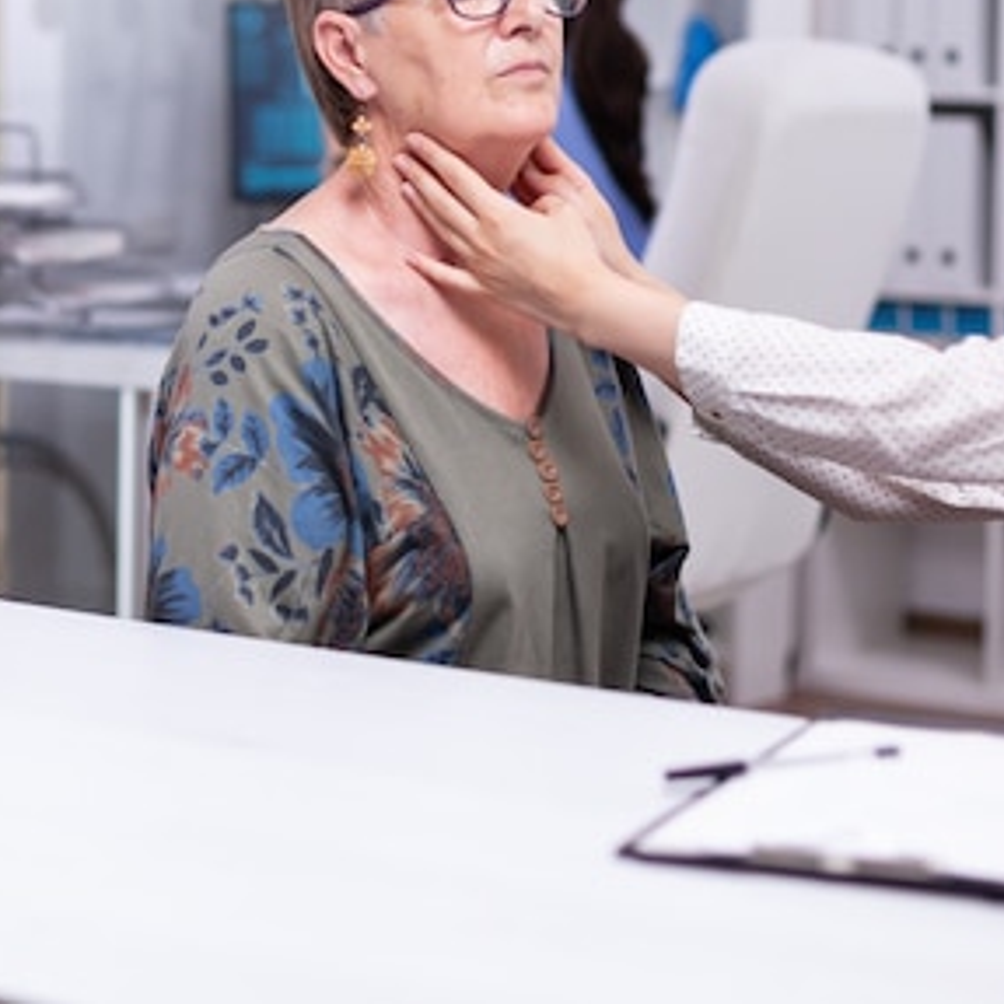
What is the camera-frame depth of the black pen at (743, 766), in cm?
160.9
